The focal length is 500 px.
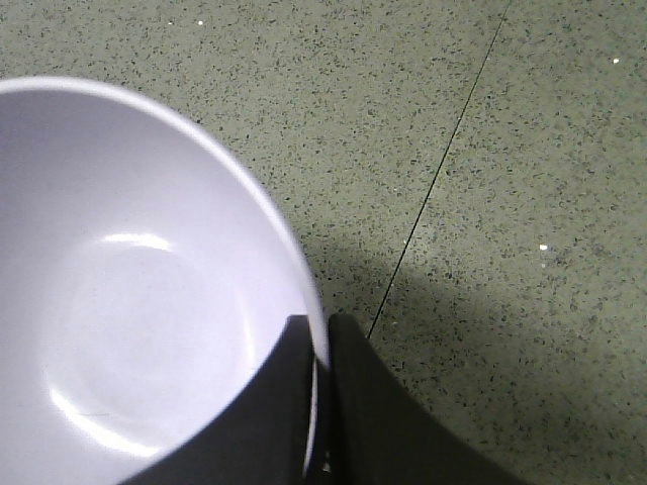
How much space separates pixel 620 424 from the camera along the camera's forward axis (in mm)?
264

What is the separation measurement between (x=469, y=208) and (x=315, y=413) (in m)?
0.233

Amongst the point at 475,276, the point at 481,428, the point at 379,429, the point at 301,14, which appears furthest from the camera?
the point at 301,14

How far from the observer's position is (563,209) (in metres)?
0.304

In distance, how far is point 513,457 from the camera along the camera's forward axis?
26.5 cm

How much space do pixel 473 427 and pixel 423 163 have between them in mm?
159

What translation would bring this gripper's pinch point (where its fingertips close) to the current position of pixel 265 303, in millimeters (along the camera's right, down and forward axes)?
(-17, -8, 29)

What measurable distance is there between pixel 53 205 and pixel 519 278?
244mm

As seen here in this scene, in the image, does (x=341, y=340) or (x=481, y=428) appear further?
(x=481, y=428)

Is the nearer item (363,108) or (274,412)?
(274,412)

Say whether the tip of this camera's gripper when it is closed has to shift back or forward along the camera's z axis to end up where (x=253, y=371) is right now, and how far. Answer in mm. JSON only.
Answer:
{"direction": "forward", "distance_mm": 34}

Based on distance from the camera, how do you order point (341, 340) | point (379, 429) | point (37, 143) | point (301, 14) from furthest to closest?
point (301, 14)
point (37, 143)
point (341, 340)
point (379, 429)

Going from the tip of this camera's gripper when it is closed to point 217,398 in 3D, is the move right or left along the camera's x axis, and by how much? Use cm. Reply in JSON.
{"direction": "left", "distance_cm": 3.2}

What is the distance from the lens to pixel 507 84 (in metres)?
0.336

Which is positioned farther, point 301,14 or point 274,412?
point 301,14

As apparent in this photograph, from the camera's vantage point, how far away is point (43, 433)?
0.158m

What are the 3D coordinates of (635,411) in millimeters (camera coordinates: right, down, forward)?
(165, 96, 266)

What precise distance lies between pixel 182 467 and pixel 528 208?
287 millimetres

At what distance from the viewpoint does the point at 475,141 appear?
325 mm

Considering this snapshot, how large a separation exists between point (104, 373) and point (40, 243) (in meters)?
0.047

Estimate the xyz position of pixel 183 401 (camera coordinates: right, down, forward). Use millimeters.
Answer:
(-44, 55, 161)

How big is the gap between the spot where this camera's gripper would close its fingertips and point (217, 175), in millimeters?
54

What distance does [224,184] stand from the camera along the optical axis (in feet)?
0.445

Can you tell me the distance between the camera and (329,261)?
310 mm

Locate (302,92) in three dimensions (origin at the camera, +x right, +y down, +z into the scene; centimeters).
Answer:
(-1.3, -9.5, 35.1)

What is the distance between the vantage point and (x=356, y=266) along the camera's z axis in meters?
0.307

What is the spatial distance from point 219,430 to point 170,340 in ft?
0.324
